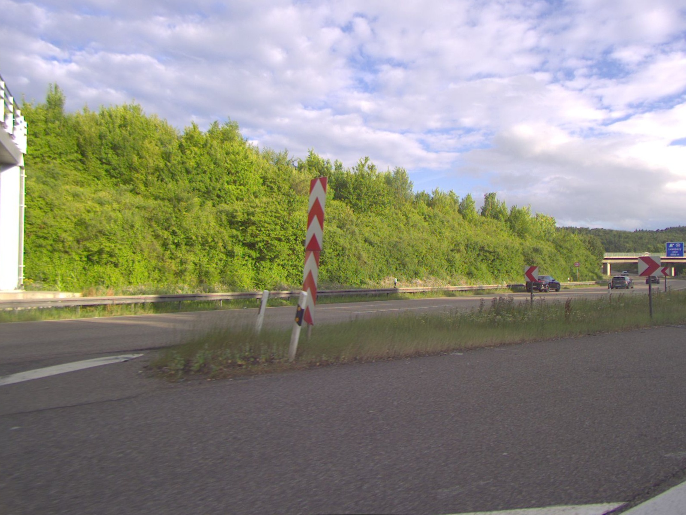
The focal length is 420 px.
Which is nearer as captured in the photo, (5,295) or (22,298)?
(22,298)

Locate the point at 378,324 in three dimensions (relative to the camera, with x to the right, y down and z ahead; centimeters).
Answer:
(70, 126, 825)

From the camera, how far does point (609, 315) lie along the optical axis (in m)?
10.4

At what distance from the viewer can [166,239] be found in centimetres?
2553

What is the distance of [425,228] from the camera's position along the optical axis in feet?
162

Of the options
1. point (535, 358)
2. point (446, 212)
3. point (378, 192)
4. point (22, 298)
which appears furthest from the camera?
point (446, 212)

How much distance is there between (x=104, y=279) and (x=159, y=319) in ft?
36.0

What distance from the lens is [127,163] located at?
33.0m

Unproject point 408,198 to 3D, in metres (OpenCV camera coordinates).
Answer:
(8.64, -7.43, 54.86)

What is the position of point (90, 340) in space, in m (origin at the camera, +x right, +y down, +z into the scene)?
(-4.89, 1.55, 8.42)

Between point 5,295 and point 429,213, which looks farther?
point 429,213

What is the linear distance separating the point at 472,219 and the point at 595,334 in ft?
200

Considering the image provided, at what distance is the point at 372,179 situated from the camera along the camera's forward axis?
47410 mm

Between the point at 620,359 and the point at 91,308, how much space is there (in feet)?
61.8

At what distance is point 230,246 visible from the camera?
27730 mm

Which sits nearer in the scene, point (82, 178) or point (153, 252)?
point (153, 252)

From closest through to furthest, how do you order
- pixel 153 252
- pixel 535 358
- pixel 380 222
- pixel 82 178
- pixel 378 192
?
pixel 535 358 → pixel 153 252 → pixel 82 178 → pixel 380 222 → pixel 378 192

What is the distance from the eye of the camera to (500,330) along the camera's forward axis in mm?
8035

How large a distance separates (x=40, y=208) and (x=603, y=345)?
26.3 m

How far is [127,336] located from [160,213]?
20.1 metres

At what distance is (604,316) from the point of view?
10086 mm

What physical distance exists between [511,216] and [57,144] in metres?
66.8

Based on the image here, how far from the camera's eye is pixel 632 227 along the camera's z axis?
11.0 metres
